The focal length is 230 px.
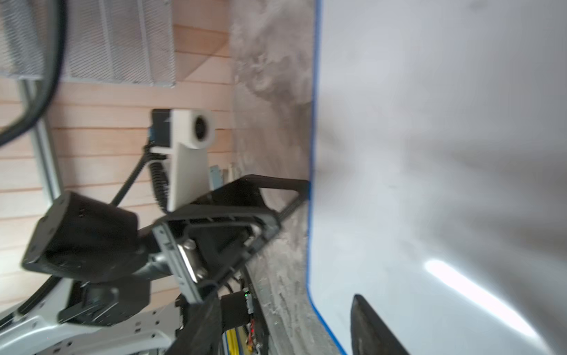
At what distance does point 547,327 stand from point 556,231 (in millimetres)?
30

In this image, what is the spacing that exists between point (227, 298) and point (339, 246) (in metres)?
0.37

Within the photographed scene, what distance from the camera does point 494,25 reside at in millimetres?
79

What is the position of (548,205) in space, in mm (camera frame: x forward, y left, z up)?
(71, -84, -8)

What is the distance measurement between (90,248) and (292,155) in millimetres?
189

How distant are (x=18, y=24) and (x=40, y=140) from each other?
0.22 m

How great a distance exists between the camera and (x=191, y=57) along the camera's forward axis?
59.4 centimetres

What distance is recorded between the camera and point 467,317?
0.318ft

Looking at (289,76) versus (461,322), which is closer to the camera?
(461,322)

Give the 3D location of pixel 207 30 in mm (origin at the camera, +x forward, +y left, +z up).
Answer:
(590, 193, 346)

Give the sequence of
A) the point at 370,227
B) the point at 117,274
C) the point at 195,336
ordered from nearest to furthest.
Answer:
the point at 195,336 < the point at 370,227 < the point at 117,274

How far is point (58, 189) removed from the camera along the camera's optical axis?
56.6cm

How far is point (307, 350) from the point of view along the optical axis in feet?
0.83

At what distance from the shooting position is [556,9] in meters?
0.07

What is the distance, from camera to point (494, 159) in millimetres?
83

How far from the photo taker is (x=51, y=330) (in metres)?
0.24

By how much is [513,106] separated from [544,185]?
1.01 inches

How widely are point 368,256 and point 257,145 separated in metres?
0.26

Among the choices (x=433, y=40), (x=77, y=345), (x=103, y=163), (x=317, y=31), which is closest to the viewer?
(x=433, y=40)

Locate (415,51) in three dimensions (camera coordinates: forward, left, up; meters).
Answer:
(0.107, -0.062, 0.055)

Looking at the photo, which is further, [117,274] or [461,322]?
[117,274]

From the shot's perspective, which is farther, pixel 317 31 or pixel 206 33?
pixel 206 33

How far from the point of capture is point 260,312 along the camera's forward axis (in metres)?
0.43
